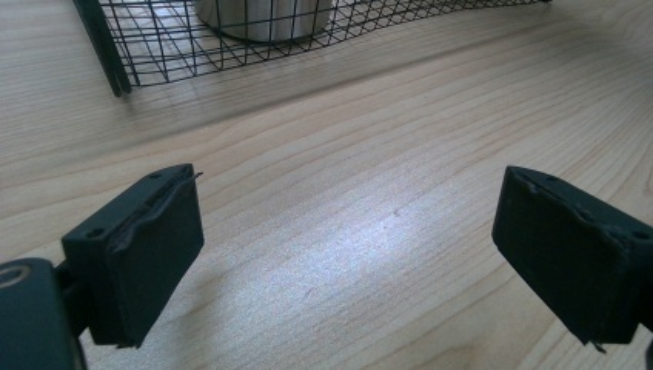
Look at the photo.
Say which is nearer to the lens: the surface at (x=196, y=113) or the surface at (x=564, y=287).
surface at (x=564, y=287)
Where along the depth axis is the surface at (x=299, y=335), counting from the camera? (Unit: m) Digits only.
0.108
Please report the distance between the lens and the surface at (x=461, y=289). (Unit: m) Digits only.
0.125
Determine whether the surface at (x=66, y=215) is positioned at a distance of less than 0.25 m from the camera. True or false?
True
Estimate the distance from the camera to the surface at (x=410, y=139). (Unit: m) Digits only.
0.170
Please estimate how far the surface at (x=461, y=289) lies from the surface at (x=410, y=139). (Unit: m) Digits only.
0.077
